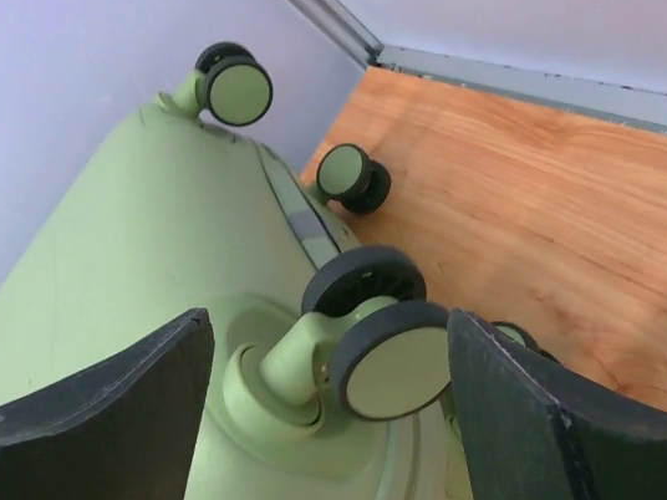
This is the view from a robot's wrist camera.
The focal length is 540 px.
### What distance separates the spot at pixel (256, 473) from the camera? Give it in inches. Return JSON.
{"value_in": 7.8}

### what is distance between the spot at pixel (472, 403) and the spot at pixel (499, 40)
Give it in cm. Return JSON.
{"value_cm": 41.8}

